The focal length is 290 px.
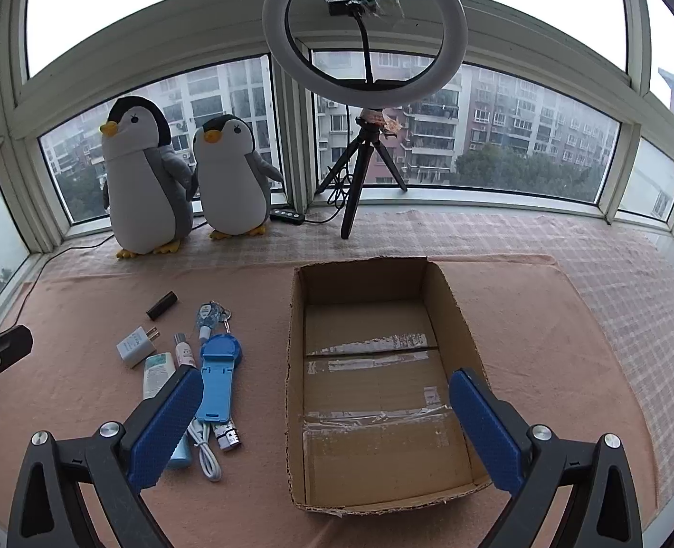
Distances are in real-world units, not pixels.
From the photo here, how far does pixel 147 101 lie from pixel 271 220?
0.332m

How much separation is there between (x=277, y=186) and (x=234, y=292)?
27.3 cm

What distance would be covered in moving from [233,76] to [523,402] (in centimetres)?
64.9

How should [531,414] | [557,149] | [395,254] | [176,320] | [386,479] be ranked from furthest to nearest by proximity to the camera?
[557,149] → [395,254] → [176,320] → [531,414] → [386,479]

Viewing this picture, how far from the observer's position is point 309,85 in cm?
34.9

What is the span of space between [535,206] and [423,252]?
383 millimetres

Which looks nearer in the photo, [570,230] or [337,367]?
[337,367]

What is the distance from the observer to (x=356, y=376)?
11.49 inches

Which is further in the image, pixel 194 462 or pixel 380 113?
pixel 380 113

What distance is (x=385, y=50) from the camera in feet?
1.263

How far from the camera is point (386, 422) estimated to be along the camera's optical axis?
251 millimetres

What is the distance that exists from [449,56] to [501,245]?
34.0cm

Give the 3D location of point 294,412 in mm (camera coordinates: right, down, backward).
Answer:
(-34, 115, -223)

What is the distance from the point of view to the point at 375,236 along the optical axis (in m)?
0.491

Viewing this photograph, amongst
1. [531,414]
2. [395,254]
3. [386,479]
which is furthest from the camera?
[395,254]

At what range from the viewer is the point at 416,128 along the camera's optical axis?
0.515 metres

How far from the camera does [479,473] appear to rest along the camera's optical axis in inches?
7.58

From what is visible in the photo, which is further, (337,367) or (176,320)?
(176,320)

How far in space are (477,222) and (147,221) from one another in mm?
618

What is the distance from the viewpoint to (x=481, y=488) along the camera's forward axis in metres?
0.163

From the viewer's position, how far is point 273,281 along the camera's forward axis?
408 millimetres

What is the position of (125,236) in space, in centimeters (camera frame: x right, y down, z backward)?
(-38.8, -7.3, -43.7)

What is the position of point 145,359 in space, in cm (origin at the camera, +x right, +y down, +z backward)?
(-24.3, 10.7, -30.3)
